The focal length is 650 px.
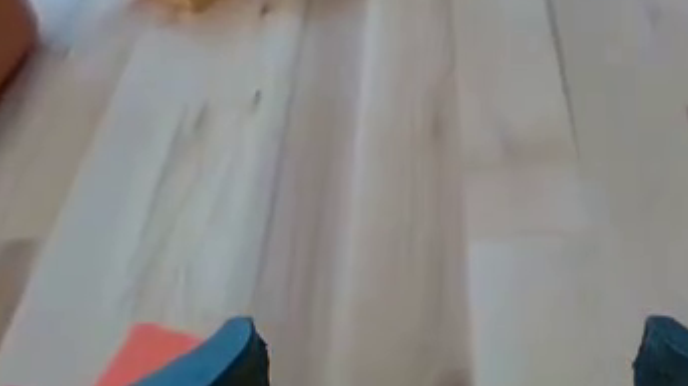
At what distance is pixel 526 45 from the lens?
29.7 cm

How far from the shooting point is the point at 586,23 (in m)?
0.298

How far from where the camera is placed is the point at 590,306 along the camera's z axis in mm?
201

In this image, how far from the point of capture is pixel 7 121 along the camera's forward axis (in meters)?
0.356

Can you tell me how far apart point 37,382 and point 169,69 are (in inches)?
7.04

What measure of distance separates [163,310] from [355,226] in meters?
0.077

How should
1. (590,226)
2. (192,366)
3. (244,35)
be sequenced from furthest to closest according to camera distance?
(244,35) → (590,226) → (192,366)

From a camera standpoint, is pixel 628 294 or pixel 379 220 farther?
pixel 379 220

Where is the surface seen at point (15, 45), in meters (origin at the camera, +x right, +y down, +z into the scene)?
(-0.182, -0.081, 0.379)

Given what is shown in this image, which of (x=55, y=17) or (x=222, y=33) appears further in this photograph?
(x=55, y=17)

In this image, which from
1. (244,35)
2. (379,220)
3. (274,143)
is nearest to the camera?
(379,220)

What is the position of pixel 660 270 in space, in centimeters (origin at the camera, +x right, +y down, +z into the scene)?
(10.3, 2.5, 20.3)

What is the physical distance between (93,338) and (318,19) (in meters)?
0.198

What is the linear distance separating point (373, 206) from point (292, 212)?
0.033m

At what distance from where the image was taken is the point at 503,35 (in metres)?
0.307

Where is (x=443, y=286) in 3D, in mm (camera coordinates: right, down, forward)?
(34, 32, 220)

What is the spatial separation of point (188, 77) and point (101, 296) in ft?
0.437

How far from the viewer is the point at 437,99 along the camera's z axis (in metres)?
0.286

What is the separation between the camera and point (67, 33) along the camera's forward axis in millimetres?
407

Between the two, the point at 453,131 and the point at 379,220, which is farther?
the point at 453,131

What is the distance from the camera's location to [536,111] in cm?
26.7

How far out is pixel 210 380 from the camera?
0.080 meters

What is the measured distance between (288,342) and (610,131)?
0.481ft
